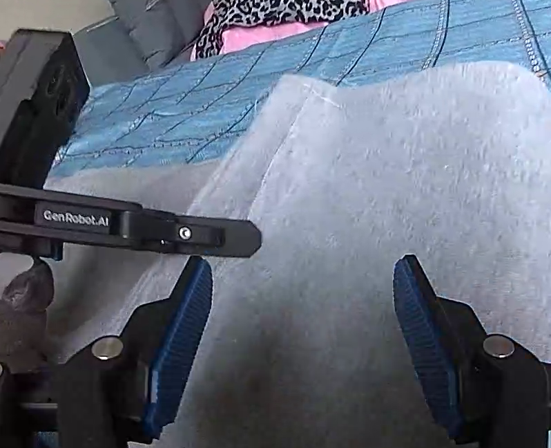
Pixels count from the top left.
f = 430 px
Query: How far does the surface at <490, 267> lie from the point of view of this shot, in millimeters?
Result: 151
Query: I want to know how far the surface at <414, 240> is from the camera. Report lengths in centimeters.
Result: 17.8
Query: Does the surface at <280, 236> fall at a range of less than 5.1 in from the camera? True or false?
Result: false
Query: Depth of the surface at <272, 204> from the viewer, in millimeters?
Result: 234
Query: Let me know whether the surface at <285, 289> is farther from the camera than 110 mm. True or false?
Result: true
